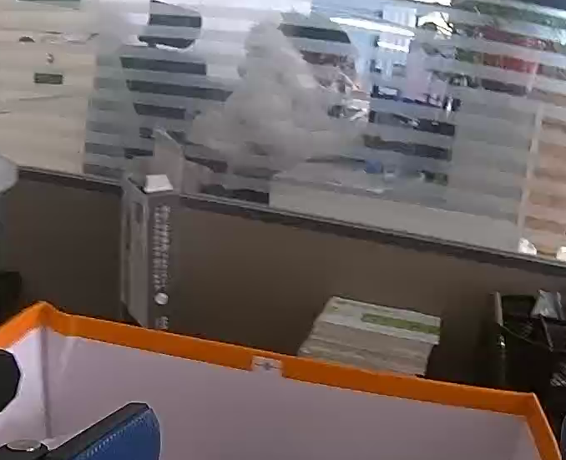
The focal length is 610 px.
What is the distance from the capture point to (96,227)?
0.564 metres

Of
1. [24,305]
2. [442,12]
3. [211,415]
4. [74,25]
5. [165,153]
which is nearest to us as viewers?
[211,415]

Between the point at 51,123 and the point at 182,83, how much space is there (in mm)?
147

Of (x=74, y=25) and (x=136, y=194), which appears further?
(x=74, y=25)

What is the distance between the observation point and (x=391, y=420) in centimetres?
31.3

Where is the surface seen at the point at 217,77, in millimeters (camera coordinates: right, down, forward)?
(-57, -128, 515)

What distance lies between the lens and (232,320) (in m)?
0.544

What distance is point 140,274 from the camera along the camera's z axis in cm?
49.3

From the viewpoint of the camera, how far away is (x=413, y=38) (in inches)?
18.23

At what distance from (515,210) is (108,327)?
31.8 centimetres

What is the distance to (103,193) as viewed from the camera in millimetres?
555

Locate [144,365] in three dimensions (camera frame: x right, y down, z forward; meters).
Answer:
(-0.077, 0.074, 0.334)

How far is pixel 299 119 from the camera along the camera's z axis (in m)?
0.503

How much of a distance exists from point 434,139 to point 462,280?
0.114 meters

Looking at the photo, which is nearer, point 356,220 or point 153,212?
point 153,212

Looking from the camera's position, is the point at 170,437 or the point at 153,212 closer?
the point at 170,437

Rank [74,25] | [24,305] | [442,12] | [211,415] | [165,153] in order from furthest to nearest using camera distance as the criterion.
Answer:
[24,305], [74,25], [165,153], [442,12], [211,415]

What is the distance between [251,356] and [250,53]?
27.8 cm

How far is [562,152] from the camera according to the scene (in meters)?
0.449

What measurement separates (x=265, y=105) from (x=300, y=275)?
0.472 feet

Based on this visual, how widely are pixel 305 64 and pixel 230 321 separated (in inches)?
9.01

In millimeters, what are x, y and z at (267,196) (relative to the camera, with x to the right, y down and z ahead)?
(-13, -28, 524)

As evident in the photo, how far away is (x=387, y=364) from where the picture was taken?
454 mm
